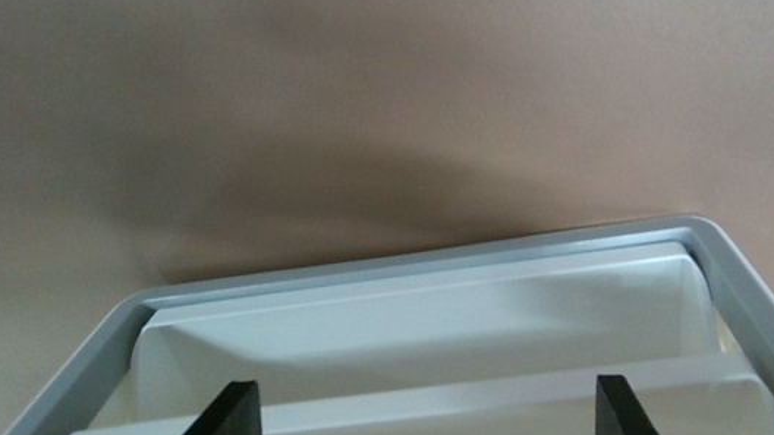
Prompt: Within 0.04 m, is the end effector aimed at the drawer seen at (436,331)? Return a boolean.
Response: true

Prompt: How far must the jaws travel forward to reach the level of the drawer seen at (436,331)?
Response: 0.096 m

